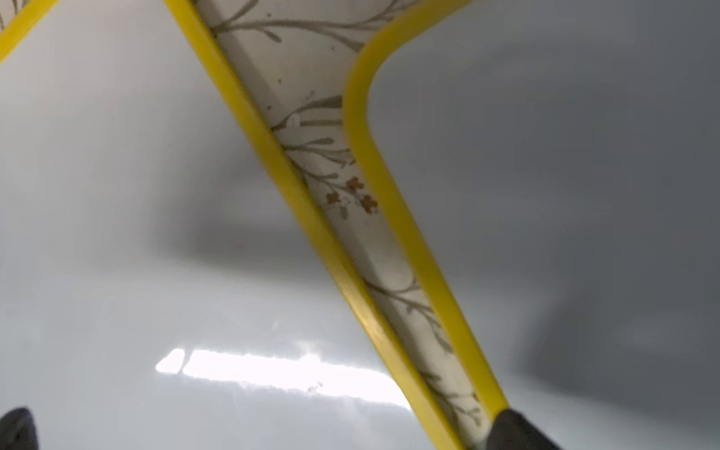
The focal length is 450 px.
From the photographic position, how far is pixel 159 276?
0.13 meters

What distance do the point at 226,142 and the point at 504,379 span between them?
0.09 m

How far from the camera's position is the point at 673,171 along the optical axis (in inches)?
4.51

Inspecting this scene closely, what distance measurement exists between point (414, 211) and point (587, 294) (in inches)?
1.69

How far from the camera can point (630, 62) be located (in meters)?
0.11

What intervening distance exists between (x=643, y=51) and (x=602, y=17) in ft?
0.04

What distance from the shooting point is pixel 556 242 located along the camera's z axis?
120 millimetres

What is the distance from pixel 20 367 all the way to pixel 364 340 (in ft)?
0.40

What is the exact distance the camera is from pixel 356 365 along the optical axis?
0.435ft

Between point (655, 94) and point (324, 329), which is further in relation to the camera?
point (324, 329)

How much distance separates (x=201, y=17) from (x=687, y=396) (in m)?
0.15

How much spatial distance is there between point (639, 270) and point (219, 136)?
0.347ft

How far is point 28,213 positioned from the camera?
0.428ft

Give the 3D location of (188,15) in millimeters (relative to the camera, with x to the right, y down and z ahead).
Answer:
(-46, -52, 111)

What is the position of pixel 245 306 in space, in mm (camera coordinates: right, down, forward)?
(-34, 22, 131)

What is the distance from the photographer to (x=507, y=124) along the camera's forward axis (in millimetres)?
114

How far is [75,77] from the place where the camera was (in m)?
0.12

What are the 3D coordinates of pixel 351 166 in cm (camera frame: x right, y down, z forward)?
(-0.3, -1.5, 12.0)

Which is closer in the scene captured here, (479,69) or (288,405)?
(479,69)

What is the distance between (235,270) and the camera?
0.13 meters
